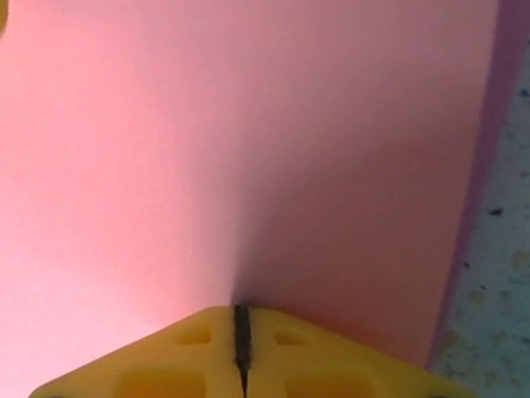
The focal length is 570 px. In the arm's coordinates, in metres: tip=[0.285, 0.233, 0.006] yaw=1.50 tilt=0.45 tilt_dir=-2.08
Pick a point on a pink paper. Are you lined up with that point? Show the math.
Pink paper: pixel (225, 104)
Where the gripper would land: (247, 336)
Error right in the image ≈ -0.002 m
Error up in the image ≈ 0.040 m
Image right, in the arm's axes = (cos(yaw), sin(yaw)) = (cos(1.50), sin(1.50)) = (0.071, 0.997)
Image up, in the arm's axes = (-sin(yaw), cos(yaw)) = (-0.997, 0.071)
Move = error right × image right + error up × image up = -0.002 × (0.071, 0.997) + 0.040 × (-0.997, 0.071) = (-0.040, 0.001) m
Goal = tip + move = (0.285, 0.233) + (-0.040, 0.001) = (0.245, 0.234) m
Distance to move = √((-0.040)² + 0.001²) = 0.040 m
Lined up (within 0.02 m)? 0.040 ≥ 0.02, so no
